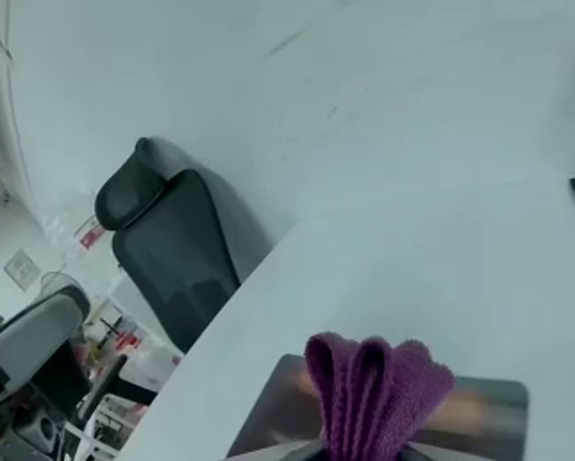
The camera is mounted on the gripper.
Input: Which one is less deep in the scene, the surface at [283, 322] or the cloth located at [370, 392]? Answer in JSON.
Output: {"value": "cloth located at [370, 392]"}
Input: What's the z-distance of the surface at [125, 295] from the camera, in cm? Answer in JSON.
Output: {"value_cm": 131.5}
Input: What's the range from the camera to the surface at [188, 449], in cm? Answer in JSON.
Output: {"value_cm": 24.5}
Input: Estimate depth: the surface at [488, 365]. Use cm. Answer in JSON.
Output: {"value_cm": 14.0}
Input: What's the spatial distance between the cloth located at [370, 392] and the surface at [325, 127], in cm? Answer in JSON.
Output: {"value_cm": 45.1}
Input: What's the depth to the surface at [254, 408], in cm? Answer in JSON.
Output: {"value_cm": 23.7}
